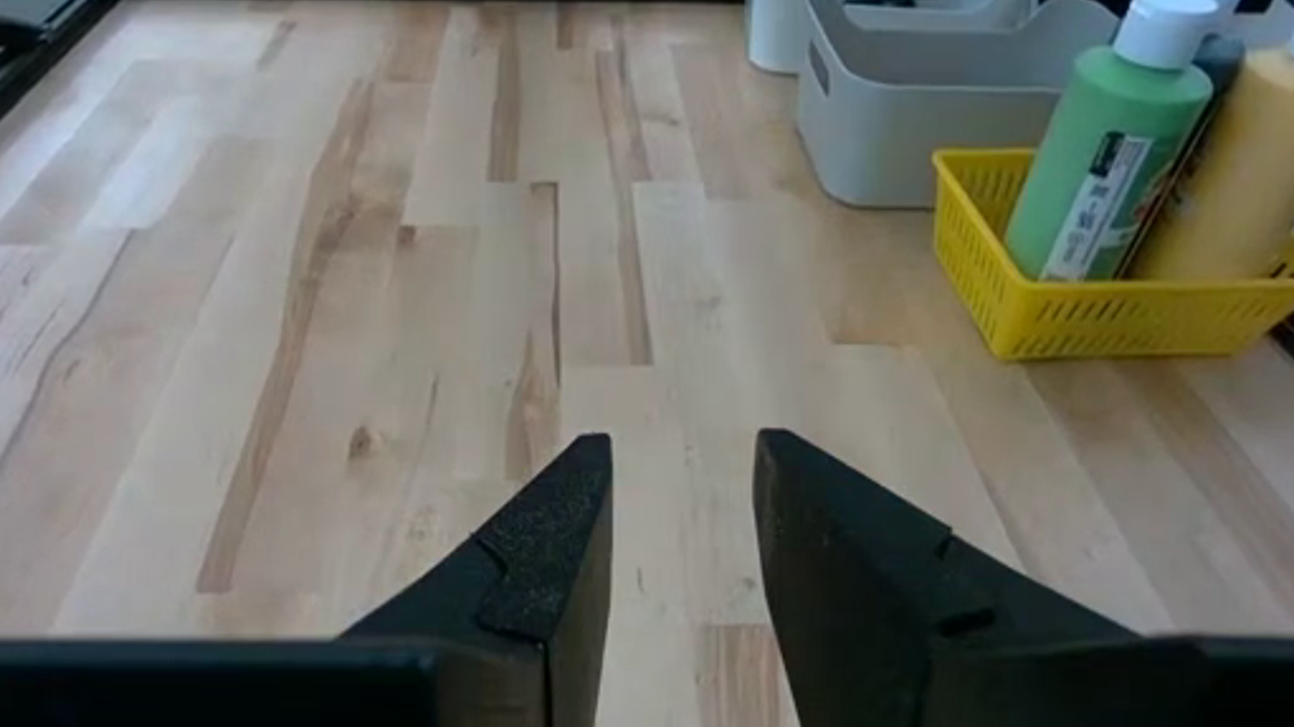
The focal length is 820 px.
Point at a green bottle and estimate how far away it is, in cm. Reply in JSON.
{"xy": [1135, 100], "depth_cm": 30.6}
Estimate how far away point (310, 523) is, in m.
0.316
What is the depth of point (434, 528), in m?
0.316
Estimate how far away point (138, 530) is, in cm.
31.1
